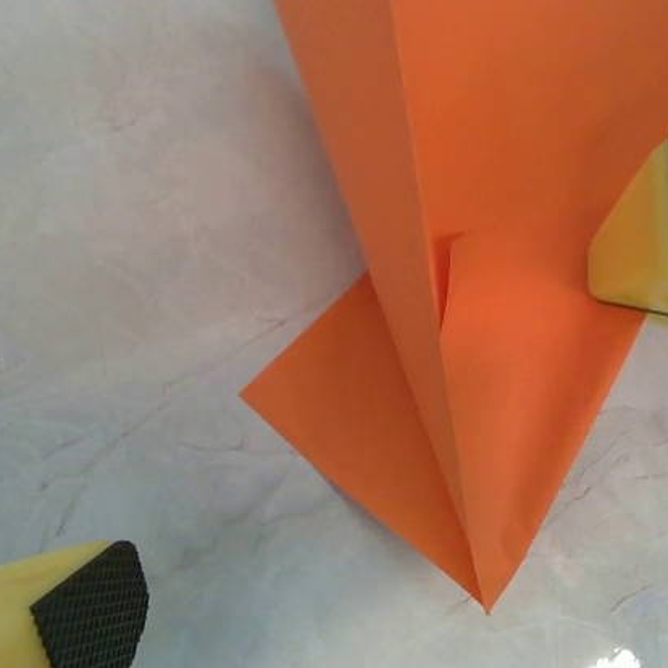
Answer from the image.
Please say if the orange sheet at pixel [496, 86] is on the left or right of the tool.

Going by the photo, right.

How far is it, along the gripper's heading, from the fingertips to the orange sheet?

130 millimeters more.

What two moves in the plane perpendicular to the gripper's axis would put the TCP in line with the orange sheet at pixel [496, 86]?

The gripper should go 22 millimeters right and 57 millimeters up.

